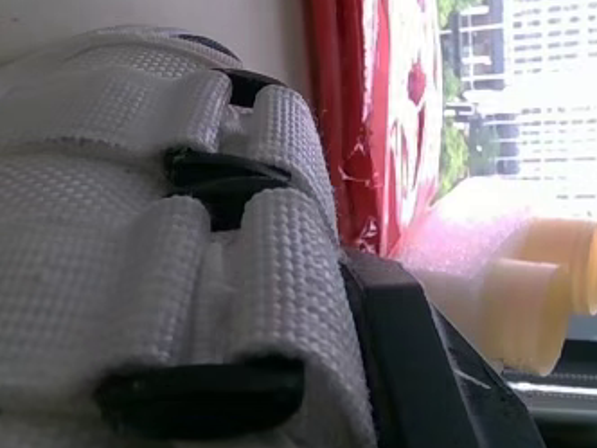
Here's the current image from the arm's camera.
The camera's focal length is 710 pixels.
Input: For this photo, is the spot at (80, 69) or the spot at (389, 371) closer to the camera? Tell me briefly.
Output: The spot at (389, 371) is closer.
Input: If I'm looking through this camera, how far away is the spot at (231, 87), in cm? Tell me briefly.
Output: The camera is 10.1 cm from the spot at (231, 87).
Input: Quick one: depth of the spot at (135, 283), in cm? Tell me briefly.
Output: About 6.2 cm.
